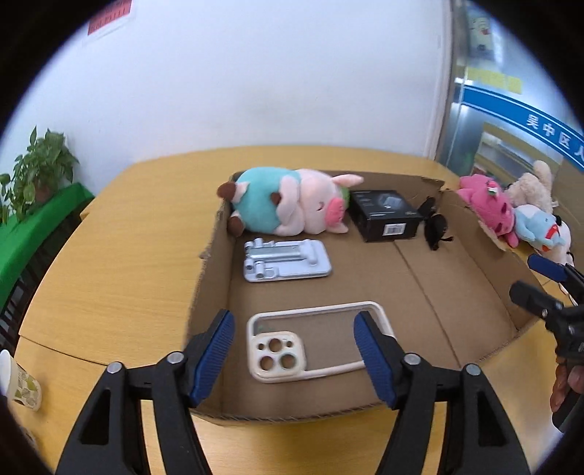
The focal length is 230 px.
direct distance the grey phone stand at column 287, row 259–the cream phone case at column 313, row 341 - 108 millimetres
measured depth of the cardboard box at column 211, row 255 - 200 millimetres
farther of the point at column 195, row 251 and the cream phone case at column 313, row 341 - the point at column 195, row 251
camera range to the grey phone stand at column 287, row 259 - 276 millimetres
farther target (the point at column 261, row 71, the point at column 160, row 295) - the point at column 261, row 71
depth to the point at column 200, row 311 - 156 millimetres
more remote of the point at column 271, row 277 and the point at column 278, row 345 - the point at column 271, row 277
